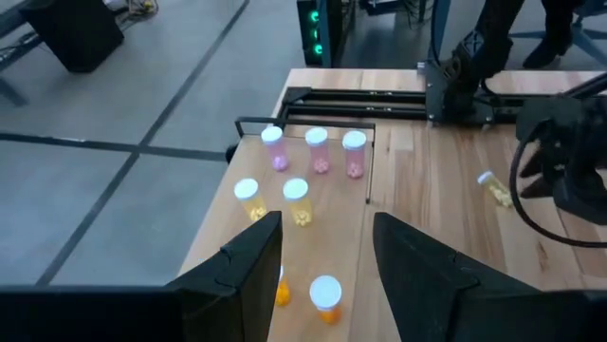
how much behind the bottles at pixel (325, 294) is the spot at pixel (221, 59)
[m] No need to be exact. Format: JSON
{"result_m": 2.4}
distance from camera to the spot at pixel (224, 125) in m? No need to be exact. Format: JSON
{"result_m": 2.1}
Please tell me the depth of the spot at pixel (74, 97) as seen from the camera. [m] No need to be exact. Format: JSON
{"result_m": 2.6}
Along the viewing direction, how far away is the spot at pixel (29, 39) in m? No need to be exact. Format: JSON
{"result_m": 2.8}
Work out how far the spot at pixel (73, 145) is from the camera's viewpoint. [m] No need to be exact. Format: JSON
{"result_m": 2.2}
